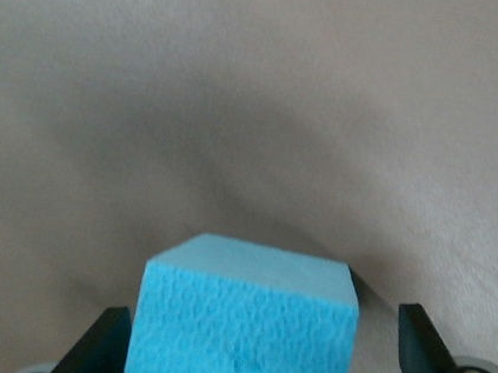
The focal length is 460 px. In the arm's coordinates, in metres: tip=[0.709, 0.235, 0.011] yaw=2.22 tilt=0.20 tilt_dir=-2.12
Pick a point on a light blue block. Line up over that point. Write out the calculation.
Light blue block: at (244, 332)
Where the gripper would land: (266, 311)
Offset right in the image ≈ 0.002 m
Offset up in the image ≈ 0.009 m, after correcting for the viewing angle (in raw pixels, the point is below the landing spot)
Image right, in the arm's axes = (cos(yaw), sin(yaw)) = (cos(2.22), sin(2.22)) = (-0.605, 0.797)
Image up, in the arm's axes = (-sin(yaw), cos(yaw)) = (-0.797, -0.605)
Move = offset right · image right + offset up · image up = 0.002 · (-0.605, 0.797) + 0.009 · (-0.797, -0.605) = (-0.008, -0.004) m
Goal = tip + move = (0.709, 0.235) + (-0.008, -0.004) = (0.701, 0.231) m
Length of the move = √((-0.008)² + (-0.004)²) = 0.009 m
Lined up to begin with (within 0.02 m)? 0.009 < 0.02, so yes
